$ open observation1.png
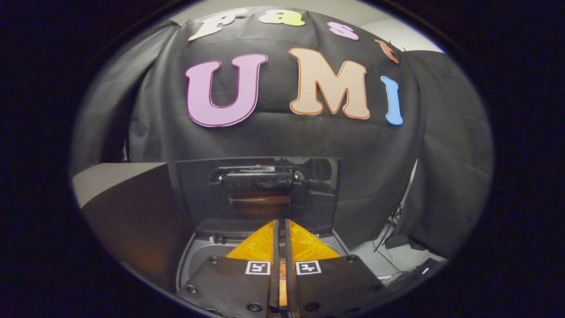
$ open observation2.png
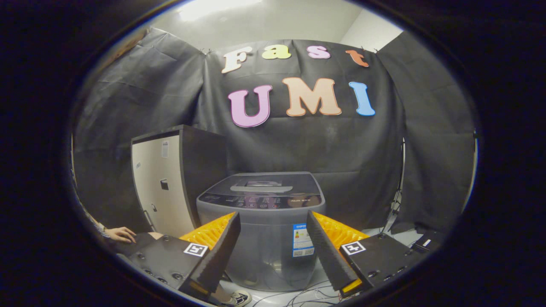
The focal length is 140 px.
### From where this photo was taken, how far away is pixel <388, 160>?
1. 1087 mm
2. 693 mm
2.

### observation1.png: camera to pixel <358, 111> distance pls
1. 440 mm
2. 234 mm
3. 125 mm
1.

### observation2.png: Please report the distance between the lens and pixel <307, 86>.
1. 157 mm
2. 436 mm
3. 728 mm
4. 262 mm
3.

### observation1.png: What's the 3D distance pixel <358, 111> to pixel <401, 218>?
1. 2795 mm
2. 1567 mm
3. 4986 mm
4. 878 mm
4.

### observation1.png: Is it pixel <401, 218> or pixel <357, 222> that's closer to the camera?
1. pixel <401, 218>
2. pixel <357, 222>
2.

